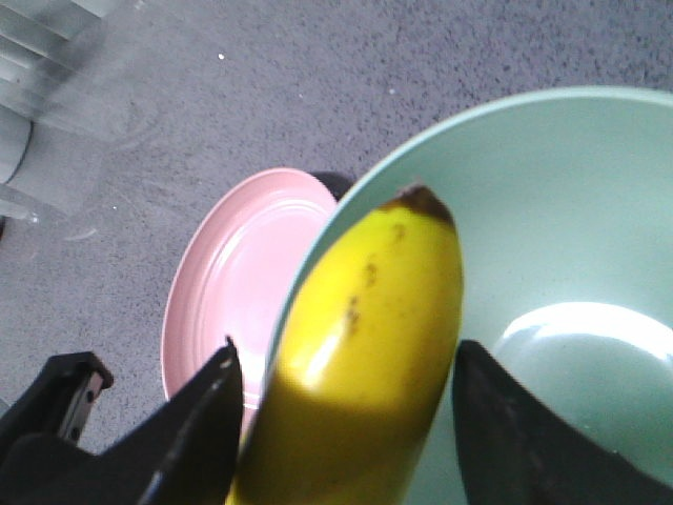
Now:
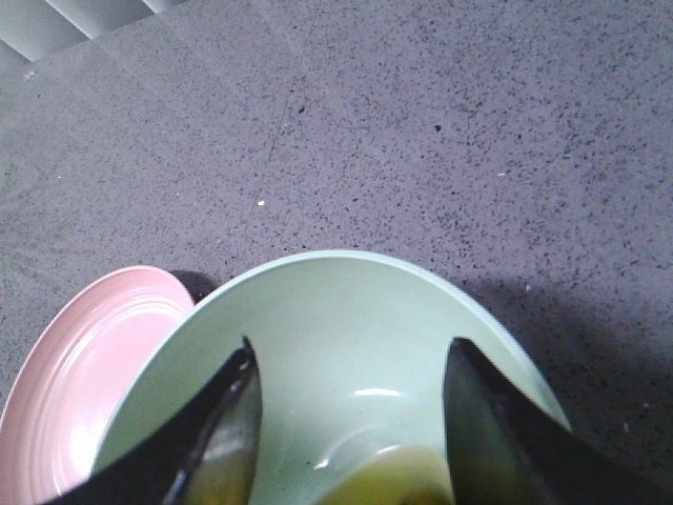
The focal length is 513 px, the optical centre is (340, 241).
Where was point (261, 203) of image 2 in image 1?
[392, 91]
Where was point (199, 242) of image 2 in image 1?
[328, 141]
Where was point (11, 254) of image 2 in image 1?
[148, 177]
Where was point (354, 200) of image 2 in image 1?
[506, 68]
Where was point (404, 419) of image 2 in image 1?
[596, 298]
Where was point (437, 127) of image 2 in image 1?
out of view
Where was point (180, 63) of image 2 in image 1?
out of view
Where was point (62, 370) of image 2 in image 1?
[212, 276]
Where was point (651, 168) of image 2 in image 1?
out of view
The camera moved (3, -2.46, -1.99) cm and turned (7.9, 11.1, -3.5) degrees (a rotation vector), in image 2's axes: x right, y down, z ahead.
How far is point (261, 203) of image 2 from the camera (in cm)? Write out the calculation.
In image 1: (392, 91)
Lens distortion: small
Without the rotation = (392, 91) rotated by (-7.9, -11.1, 3.5) degrees = (299, 166)
Parallax in x = 299 − 261 = 38 px
Pixels from centre = 299 − 340 = -41 px
Depth = (focal length × move right − pixels from centre × move ahead) ÷ parallax = (513 × 3 − (-41) × (-1.99)) ÷ 38 = (1539 − 81.59) ÷ 38 = 1457.41 ÷ 38 = 38.4 cm
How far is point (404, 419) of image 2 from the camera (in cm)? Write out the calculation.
In image 1: (596, 298)
Lens distortion: small
Without the rotation = (596, 298) rotated by (-7.9, -11.1, 3.5) degrees = (481, 377)
Parallax in x = 481 − 404 = 77 px
Pixels from centre = 481 − 340 = 141 px
Depth = (focal length × move right − pixels from centre × move ahead) ÷ parallax = (513 × 3 − 141 × (-1.99)) ÷ 77 = (1539 − (-280.59)) ÷ 77 = 1819.59 ÷ 77 = 23.6 cm
